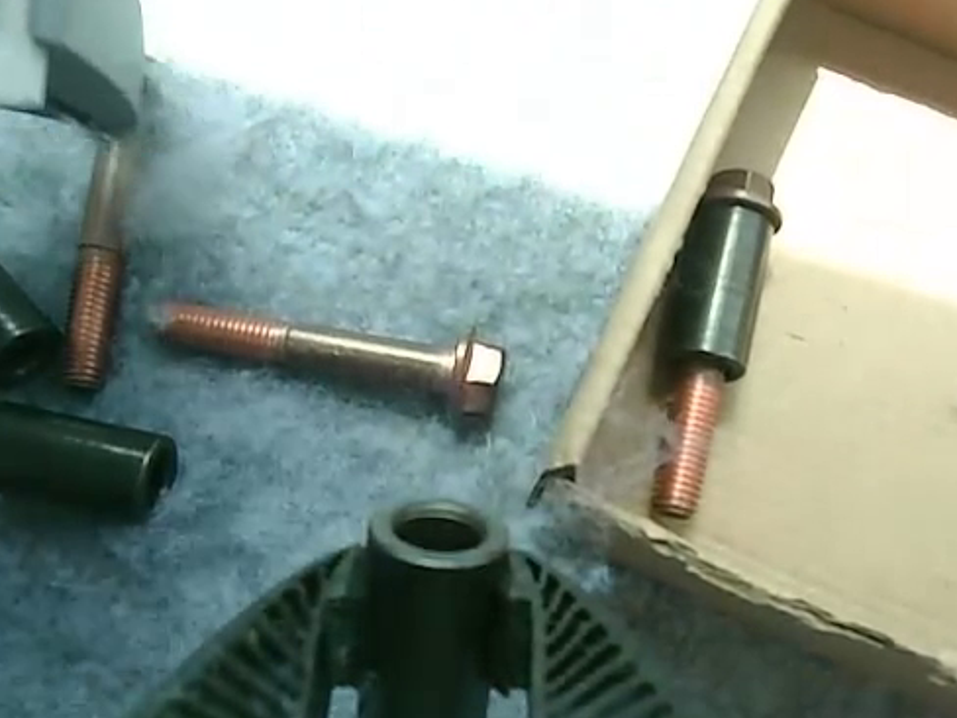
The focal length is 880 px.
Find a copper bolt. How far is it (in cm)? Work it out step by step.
Location: (461, 373)
Edges: (184, 304), (498, 383)
Apparent size = √((498 − 184)² + (383 − 304)²) = 324 px
Actual size ≈ 6.9 cm
Depth = focal length × actual size / apparent size = 880 × 6.9 / 324 = 18.7 cm
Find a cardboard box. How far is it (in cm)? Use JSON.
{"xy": [889, 516], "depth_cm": 18.8}
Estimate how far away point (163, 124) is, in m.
0.205
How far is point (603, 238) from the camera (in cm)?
20.3
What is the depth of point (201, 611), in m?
0.176
